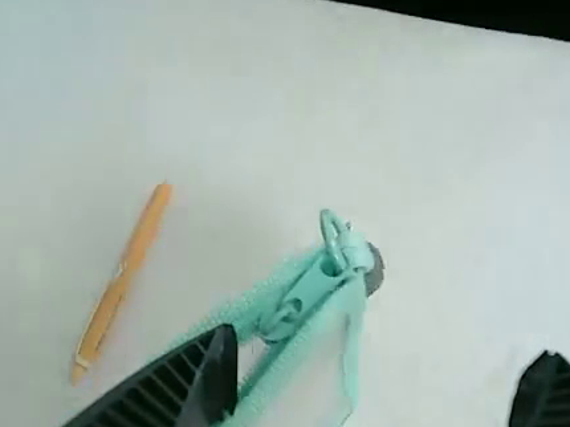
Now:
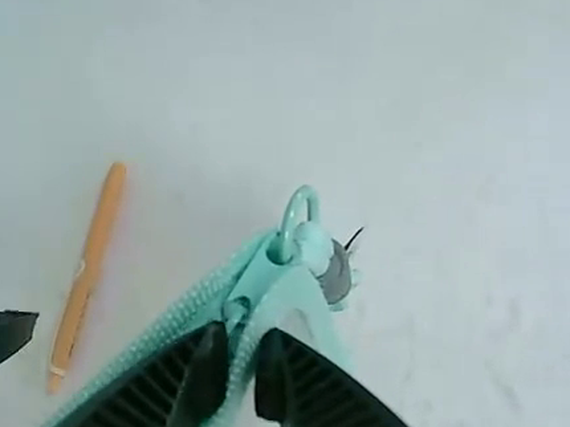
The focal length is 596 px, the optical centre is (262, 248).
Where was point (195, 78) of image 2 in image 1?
[242, 120]
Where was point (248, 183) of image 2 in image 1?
[279, 216]
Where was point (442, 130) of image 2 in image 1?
[457, 191]
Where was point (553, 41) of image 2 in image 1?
[561, 128]
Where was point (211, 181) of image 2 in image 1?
[246, 210]
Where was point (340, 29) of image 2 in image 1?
[375, 94]
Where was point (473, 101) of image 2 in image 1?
[487, 169]
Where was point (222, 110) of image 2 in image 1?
[263, 150]
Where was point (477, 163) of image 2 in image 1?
[486, 223]
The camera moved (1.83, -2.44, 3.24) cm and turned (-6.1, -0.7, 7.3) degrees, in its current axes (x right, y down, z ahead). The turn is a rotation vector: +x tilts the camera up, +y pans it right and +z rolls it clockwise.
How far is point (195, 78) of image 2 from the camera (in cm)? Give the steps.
In image 1: (242, 120)
Lens distortion: small
Corrected for the turn = (242, 120) rotated by (6.1, 0.7, -7.3) degrees = (228, 55)
Shift in x = 228 - 195 = 33 px
Pixels from centre = 228 - 262 = -34 px
Depth = (focal length * move right - pixels from centre * move ahead) / shift = (596 * 1.83 - (-34) * 3.24) / 33 = (1090.68 - (-110.16)) / 33 = 1200.84 / 33 = 36.4 cm
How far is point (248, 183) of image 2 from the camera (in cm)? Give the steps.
In image 1: (279, 216)
Lens distortion: small
Corrected for the turn = (279, 216) rotated by (6.1, 0.7, -7.3) degrees = (278, 149)
Shift in y = 149 - 183 = -34 px
Pixels from centre = 149 - 248 = -99 px
Depth = (focal length * move down - pixels from centre * move ahead) / shift = (596 * (-2.44) - (-99) * 3.24) / (-34) = (-1454.24 - (-320.76)) / (-34) = -1133.48 / (-34) = 33.3 cm
